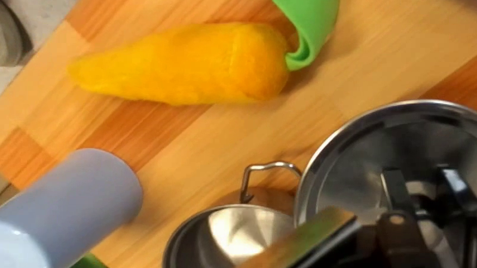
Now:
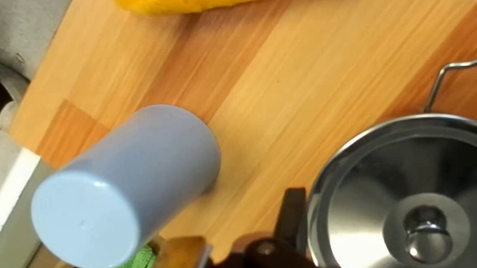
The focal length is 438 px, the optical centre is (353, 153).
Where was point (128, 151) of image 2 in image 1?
[55, 202]
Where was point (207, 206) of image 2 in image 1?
[124, 235]
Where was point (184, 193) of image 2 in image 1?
[100, 234]
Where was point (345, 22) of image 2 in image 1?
[258, 125]
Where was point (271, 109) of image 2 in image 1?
[189, 173]
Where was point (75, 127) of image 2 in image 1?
[24, 149]
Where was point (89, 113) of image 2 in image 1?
[37, 141]
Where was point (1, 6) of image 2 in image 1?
out of view
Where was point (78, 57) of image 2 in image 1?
[34, 97]
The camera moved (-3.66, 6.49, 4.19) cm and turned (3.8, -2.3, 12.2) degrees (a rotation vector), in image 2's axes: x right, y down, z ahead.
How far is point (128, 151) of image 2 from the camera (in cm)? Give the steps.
In image 1: (55, 202)
Lens distortion: small
Corrected for the turn = (55, 202) rotated by (-3.8, 2.3, -12.2) degrees = (96, 289)
Disparity in y = 289 - 151 = 138 px
Pixels from centre = 289 - 153 = 136 px
Depth = (focal length * move down - pixels from centre * move ahead) / disparity = (438 * 6.49 - 136 * 4.19) / 138 = (2842.62 - 569.84) / 138 = 2272.78 / 138 = 16.5 cm
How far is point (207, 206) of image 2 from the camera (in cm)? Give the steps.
In image 1: (124, 235)
Lens distortion: small
Corrected for the turn = (124, 235) rotated by (-3.8, 2.3, -12.2) degrees = (167, 308)
Disparity in y = 308 - 206 = 102 px
Pixels from centre = 308 - 153 = 155 px
Depth = (focal length * move down - pixels from centre * move ahead) / disparity = (438 * 6.49 - 155 * 4.19) / 102 = (2842.62 - 649.45) / 102 = 2193.17 / 102 = 21.5 cm
